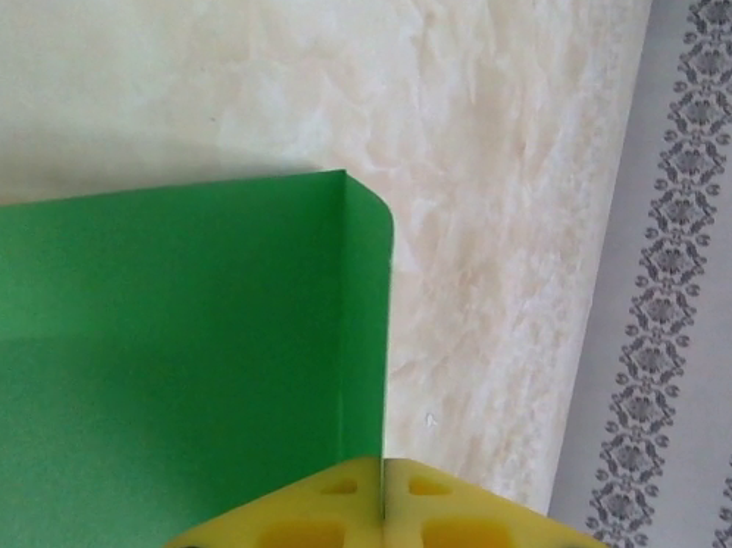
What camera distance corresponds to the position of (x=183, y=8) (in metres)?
0.110

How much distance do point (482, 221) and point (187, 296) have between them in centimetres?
18.9

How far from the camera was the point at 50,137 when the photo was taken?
9.3cm

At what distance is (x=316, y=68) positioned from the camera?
148mm

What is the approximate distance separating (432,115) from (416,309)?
0.245 feet

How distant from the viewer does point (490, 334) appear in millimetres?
324

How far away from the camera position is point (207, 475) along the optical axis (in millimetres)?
130

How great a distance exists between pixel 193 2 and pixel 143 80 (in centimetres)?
2.0

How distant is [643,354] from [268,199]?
0.651m

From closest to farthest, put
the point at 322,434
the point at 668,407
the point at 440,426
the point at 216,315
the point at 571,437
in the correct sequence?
the point at 216,315 → the point at 322,434 → the point at 440,426 → the point at 668,407 → the point at 571,437

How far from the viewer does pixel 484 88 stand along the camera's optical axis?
0.821 ft

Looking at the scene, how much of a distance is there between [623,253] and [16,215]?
70.2 centimetres

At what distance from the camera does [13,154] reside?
0.290 feet

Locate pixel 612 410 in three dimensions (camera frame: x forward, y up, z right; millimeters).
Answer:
(680, -163, 294)

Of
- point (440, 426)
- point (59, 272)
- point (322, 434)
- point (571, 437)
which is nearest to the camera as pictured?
point (59, 272)

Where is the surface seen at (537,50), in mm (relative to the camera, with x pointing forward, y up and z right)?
(306, 119, 92)

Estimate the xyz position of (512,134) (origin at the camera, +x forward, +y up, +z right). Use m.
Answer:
(0.294, 0.071, 0.075)

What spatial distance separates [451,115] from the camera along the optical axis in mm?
225

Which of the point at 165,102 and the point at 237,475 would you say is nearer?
the point at 165,102

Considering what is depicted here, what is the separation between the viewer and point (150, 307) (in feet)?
0.362

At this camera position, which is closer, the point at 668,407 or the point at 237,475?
the point at 237,475

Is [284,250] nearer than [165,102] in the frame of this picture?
No

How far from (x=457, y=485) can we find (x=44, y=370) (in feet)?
0.224
